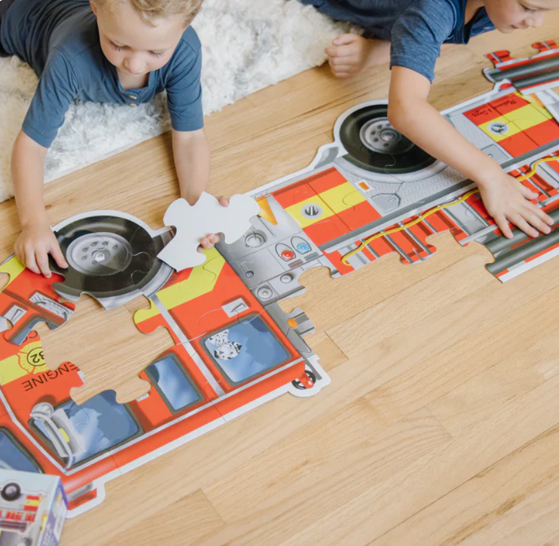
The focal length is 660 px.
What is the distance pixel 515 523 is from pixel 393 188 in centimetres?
60

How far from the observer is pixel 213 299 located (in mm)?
1030

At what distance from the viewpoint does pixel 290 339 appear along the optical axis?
3.31 ft

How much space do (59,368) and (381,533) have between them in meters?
0.51

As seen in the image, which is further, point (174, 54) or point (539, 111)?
point (539, 111)

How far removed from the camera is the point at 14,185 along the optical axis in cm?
108

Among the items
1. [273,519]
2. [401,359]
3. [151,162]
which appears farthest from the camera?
[151,162]

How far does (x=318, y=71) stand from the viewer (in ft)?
4.57

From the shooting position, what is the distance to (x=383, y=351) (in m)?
1.02

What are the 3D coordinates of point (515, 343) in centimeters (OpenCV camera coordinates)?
(38, 11, 104)

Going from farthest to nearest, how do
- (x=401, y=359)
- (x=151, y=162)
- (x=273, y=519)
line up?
(x=151, y=162)
(x=401, y=359)
(x=273, y=519)

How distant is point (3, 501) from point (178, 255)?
45 centimetres

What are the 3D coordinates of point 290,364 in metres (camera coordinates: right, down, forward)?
(0.02, 0.14, 0.98)

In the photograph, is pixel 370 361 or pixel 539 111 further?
pixel 539 111

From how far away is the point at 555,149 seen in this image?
128 cm

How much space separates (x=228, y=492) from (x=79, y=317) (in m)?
0.36

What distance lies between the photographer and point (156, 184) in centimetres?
119

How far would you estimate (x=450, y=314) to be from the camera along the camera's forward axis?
1.07 metres

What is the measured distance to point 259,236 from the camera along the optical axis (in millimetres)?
1114

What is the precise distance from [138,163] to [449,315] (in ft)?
2.04

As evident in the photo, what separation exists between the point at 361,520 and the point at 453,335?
34cm

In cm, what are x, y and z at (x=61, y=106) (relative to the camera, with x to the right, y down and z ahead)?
(-35, -27, 107)

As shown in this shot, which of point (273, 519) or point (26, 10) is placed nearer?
point (273, 519)
